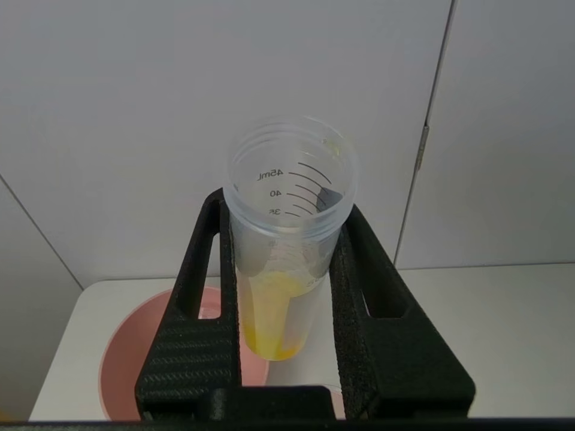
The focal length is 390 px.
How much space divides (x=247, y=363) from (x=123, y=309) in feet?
0.605

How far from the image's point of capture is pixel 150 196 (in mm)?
379

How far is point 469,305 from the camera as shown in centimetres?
43.5

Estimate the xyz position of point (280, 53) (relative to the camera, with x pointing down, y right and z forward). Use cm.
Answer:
(-11.9, -0.6, 28.3)

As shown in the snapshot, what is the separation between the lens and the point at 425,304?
439mm

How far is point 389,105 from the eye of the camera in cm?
31.8

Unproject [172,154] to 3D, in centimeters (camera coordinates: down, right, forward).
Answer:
(-5.6, -10.5, 34.4)

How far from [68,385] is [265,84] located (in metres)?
0.370

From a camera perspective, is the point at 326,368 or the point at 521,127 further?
the point at 326,368

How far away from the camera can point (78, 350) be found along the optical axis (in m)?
0.418

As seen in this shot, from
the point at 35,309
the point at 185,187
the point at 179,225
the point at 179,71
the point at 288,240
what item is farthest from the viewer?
the point at 35,309

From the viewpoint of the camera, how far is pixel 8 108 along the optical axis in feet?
0.987

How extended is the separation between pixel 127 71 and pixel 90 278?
0.301m

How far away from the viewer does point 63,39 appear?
0.266m

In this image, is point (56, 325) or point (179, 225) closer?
point (179, 225)

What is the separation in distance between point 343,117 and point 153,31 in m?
0.161

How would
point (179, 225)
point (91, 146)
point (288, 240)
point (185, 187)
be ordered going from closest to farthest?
point (288, 240) → point (91, 146) → point (185, 187) → point (179, 225)

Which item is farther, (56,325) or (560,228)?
(56,325)

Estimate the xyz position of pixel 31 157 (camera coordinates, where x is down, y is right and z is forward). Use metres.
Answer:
(-0.055, -0.239, 0.336)

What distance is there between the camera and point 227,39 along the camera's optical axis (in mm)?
274

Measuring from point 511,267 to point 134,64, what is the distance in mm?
445

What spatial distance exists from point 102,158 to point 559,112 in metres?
0.388

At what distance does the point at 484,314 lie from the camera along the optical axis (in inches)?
16.82
